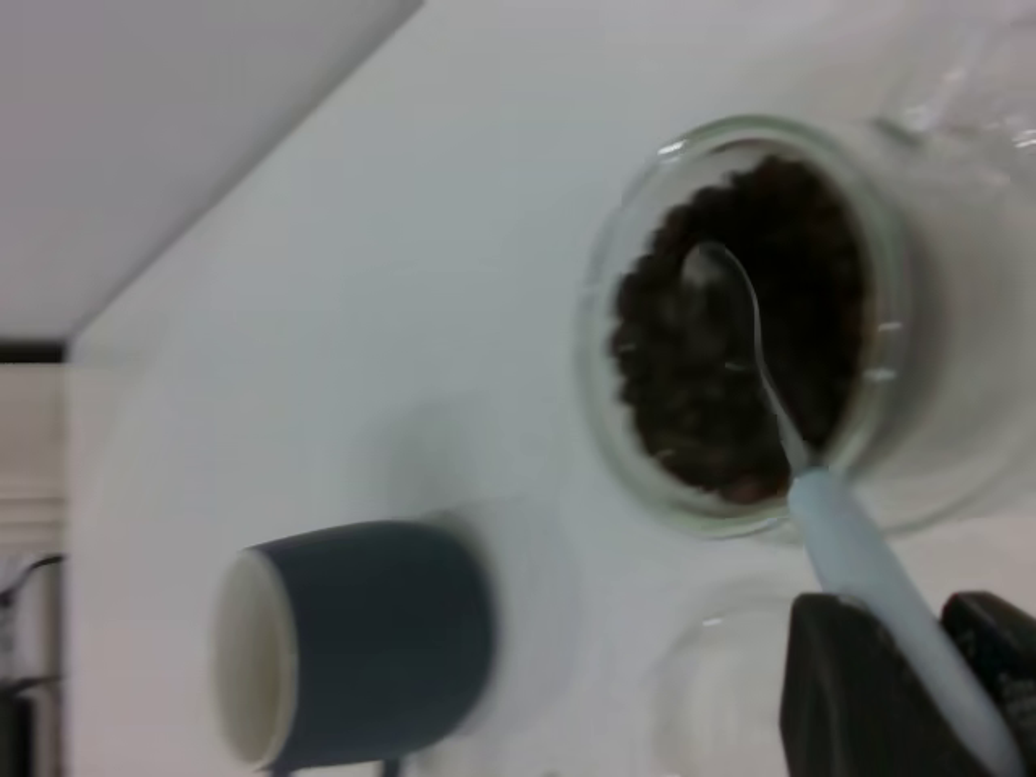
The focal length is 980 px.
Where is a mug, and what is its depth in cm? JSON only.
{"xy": [358, 635], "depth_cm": 35.1}
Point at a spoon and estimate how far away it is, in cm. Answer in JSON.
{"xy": [832, 513], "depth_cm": 15.5}
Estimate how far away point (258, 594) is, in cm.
36.8
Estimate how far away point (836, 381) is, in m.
0.19
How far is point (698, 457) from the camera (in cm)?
22.1
